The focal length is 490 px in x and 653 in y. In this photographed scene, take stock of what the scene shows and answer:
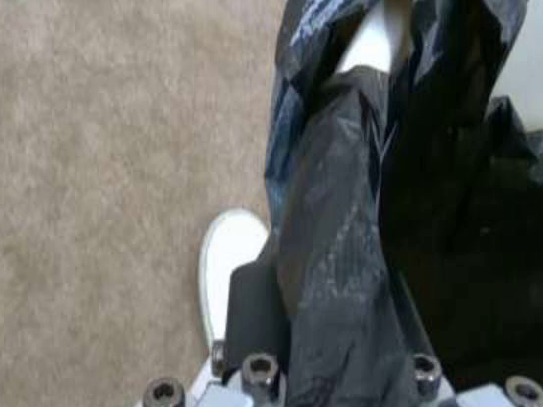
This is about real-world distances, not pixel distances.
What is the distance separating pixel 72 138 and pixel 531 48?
1.688 feet

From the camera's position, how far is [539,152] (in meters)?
0.197

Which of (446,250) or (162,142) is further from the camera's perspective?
(162,142)

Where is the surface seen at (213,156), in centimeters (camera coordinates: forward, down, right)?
(65.9, -4.6, -7.7)

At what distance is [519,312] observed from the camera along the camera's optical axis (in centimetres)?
20.4

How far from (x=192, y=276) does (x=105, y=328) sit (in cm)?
11.2

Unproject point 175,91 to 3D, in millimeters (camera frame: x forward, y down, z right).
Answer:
(677, -114, -131)

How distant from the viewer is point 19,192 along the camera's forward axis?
1.710 feet

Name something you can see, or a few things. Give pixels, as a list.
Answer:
- black bag (346, 299)

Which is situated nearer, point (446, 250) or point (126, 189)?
point (446, 250)

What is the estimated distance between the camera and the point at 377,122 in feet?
0.375

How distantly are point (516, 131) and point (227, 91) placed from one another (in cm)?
56.1

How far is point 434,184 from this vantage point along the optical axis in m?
0.184

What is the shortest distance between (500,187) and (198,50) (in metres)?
0.590

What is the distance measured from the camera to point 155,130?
2.083 feet

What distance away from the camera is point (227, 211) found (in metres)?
0.633

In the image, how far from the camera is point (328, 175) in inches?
4.17
